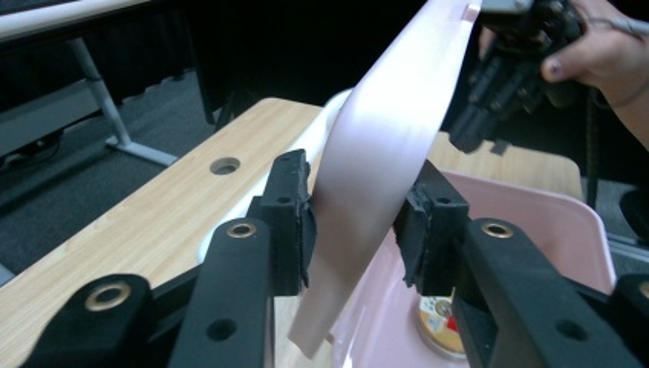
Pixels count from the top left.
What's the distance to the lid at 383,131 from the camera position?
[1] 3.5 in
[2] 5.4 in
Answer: [1]
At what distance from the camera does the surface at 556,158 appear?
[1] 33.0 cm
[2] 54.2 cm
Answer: [2]
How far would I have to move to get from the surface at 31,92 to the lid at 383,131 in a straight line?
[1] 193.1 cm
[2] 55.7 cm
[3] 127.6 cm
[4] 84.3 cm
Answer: [1]
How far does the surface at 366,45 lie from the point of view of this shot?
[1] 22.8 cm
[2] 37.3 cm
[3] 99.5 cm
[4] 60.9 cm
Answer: [3]
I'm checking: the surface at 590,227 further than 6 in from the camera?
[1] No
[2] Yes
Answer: [2]
